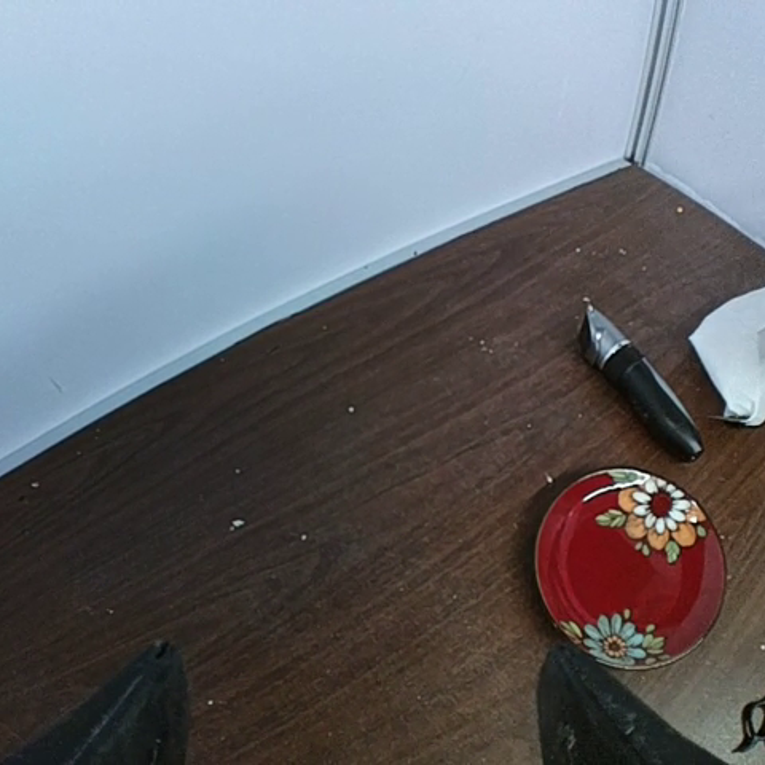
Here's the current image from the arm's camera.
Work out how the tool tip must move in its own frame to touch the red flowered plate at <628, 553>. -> right: 0.200 meters / down: 0.168 meters / forward: 0.219 meters
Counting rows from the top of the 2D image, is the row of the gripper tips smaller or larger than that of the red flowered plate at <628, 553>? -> larger
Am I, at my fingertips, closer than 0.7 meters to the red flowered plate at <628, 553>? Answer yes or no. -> yes
